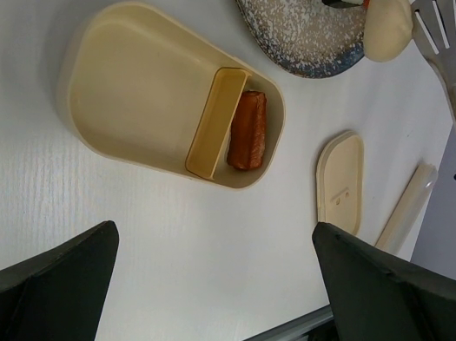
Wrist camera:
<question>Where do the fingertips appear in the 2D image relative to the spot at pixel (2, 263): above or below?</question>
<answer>Above.</answer>
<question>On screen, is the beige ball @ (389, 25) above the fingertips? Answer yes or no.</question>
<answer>Yes.</answer>
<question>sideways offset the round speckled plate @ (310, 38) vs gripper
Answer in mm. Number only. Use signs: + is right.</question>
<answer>+93</answer>
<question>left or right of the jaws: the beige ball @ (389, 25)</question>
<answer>right</answer>
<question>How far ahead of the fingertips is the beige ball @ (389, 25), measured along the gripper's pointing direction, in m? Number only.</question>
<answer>0.208</answer>
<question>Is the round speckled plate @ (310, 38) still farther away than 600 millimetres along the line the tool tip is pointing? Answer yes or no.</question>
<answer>No.</answer>
